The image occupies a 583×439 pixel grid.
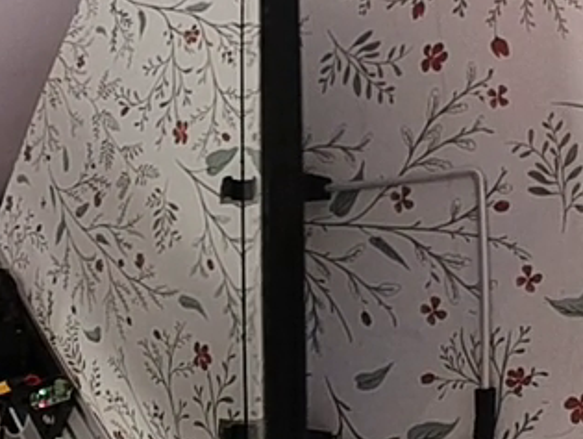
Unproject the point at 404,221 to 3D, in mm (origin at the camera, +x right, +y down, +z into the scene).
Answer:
(61, 1, 337)

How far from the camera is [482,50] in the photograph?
1.025ft

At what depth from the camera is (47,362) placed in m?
0.558

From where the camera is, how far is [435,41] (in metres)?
0.331

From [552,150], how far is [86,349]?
0.410 metres

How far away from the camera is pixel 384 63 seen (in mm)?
352

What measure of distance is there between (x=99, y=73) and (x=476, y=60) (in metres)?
0.359

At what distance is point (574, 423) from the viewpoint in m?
0.268

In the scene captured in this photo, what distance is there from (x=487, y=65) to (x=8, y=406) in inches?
22.78

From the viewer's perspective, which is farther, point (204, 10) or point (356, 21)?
point (204, 10)

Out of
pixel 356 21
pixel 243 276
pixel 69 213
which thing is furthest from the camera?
pixel 69 213

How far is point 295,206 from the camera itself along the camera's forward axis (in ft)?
0.277

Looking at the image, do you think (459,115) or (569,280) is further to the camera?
(459,115)

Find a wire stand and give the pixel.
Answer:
[483,289]

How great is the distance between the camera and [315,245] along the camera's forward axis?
1.227 ft

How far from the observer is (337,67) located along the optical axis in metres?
0.372

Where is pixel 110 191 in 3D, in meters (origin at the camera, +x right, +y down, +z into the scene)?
(-0.152, -0.022, 0.515)

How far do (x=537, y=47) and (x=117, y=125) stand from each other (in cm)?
35.1
